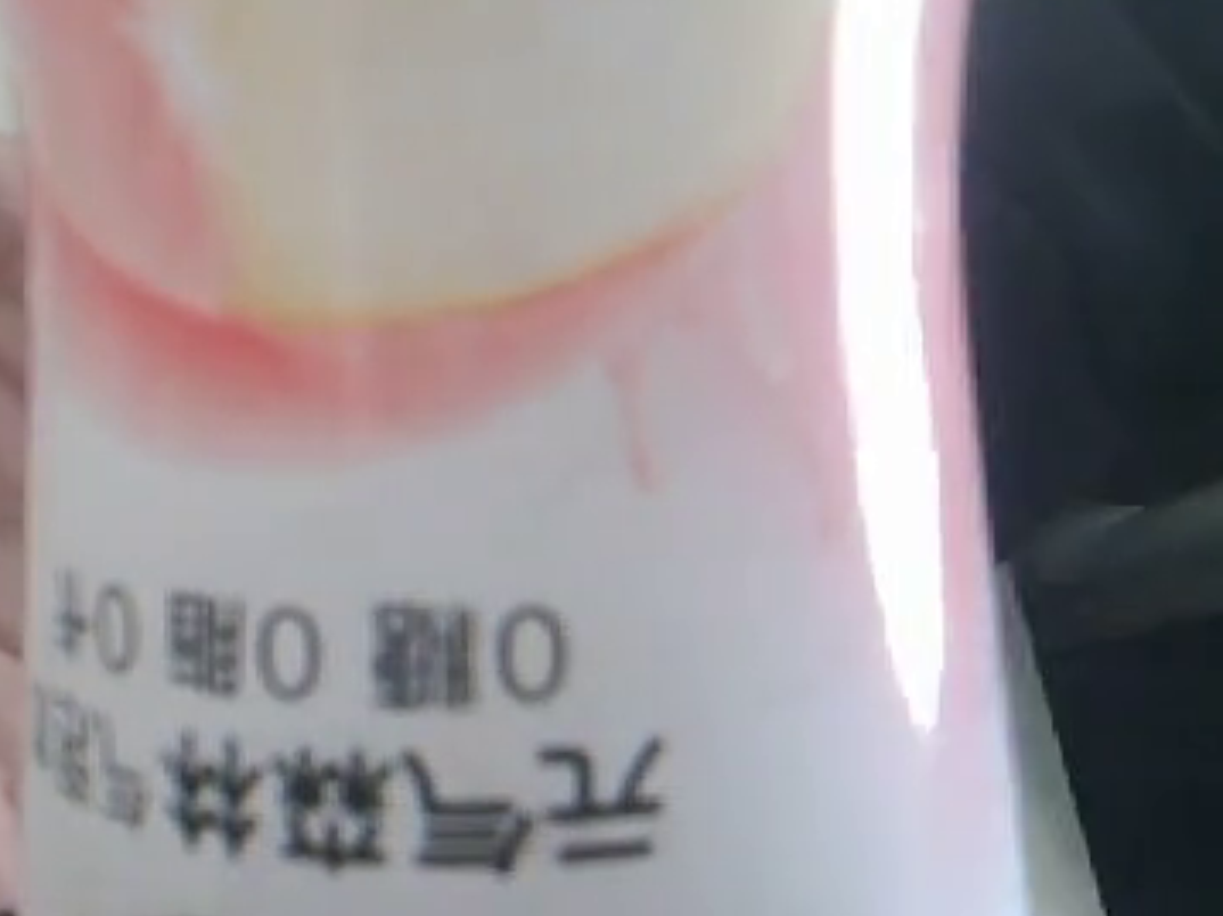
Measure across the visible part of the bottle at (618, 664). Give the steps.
Physical span: about 4.9 cm
Edges: (32, 682), (995, 654)
Span in pixels = sqrt((995 - 32)^2 + (682 - 654)^2) = 963 px
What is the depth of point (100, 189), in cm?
7.6
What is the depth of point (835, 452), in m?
0.078
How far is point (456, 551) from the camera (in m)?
0.074
